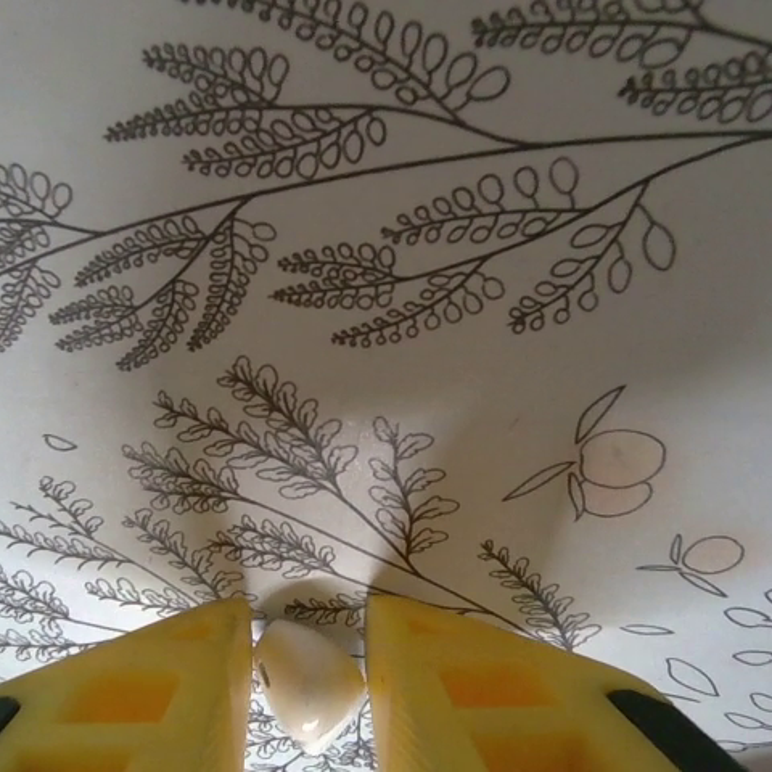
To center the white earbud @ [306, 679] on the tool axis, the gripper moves 0.0 cm to the left and 0.4 cm down.
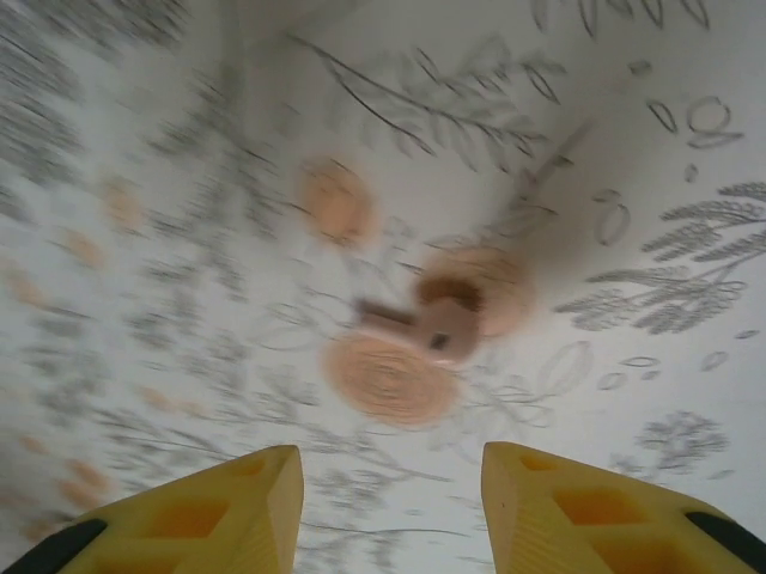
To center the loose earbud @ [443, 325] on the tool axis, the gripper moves 1.2 cm to the right and 1.8 cm up.
